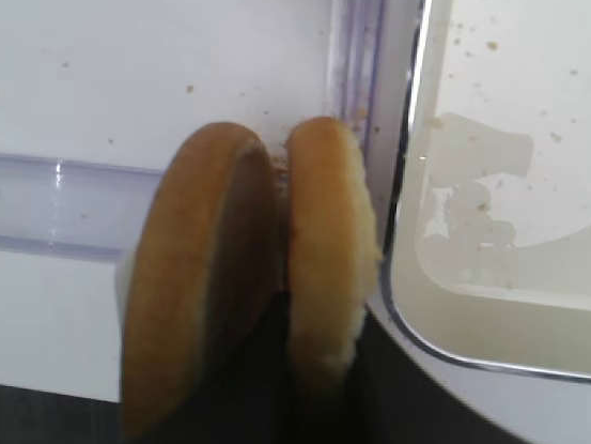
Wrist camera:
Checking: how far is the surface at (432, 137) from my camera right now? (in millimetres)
about 154 mm
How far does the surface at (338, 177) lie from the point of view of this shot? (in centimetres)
about 9.6 cm
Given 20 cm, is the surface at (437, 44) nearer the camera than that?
yes
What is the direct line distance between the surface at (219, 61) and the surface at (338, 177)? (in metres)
about 0.079 m
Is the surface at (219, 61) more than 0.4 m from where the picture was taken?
no
